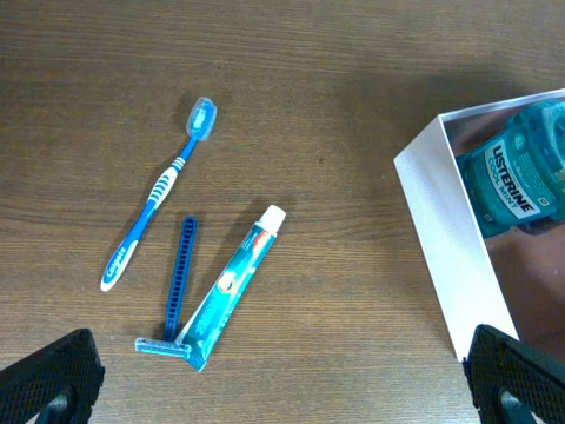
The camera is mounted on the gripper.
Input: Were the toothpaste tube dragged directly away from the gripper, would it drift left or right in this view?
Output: left
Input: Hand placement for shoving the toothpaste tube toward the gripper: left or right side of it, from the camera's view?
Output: left
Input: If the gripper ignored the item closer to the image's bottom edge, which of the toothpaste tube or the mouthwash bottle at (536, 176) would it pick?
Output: the mouthwash bottle
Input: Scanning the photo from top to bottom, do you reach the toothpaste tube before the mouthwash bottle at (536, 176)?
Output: no
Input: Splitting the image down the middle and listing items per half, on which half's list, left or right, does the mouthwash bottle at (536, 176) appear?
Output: right
